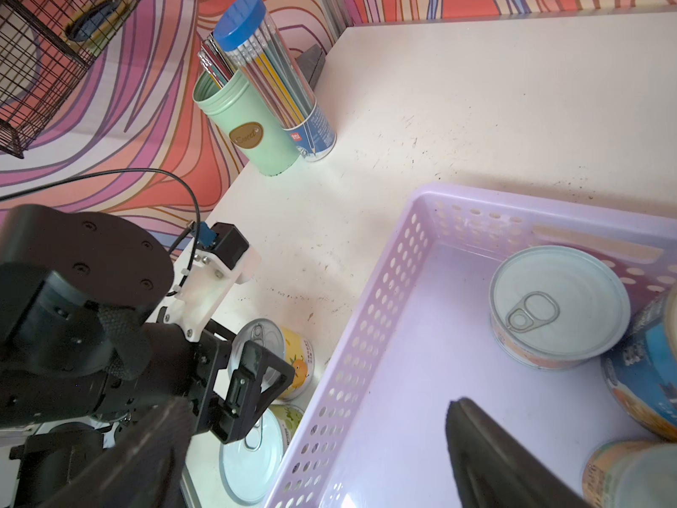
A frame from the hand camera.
[request] Give the 3D distance separating the flat pale-lidded can at (558, 308) and the point at (22, 26). (Unit: centimeters) A rough figure will do.
[reply] 61 centimetres
[request] From the camera, how far is the flat pale-lidded can at (558, 308)? (Unit: centimeters) A rough figure will do.
[reply] 20 centimetres
[request] What's the z-distance of the point at (256, 382) from the camera? (Unit: centimeters) A rough figure will do.
[reply] 22 centimetres
[request] Could you estimate how far the point at (550, 282) is from the camera? (Unit: centimeters) A rough figure will do.
[reply] 21 centimetres
[request] How far back from the lens is the point at (274, 432)? (Unit: centimeters) A rough figure will do.
[reply] 25 centimetres
[request] Where along the depth axis is the point at (234, 75), counting from the camera? (Unit: centimeters) A rough figure will do.
[reply] 38 centimetres
[request] How far is the point at (22, 26) from me, looking through this camera? (Unit: centimeters) A rough figure will do.
[reply] 31 centimetres
